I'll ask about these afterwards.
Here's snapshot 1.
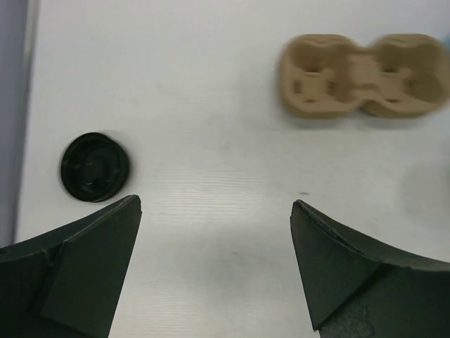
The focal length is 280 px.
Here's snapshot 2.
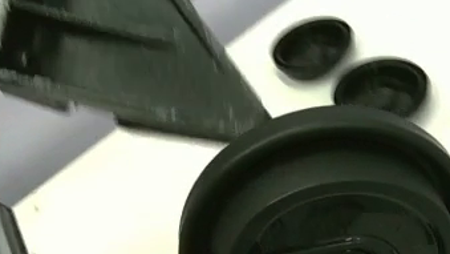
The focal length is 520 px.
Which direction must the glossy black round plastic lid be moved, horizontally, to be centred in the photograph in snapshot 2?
left
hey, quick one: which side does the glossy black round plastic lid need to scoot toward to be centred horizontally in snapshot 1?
right
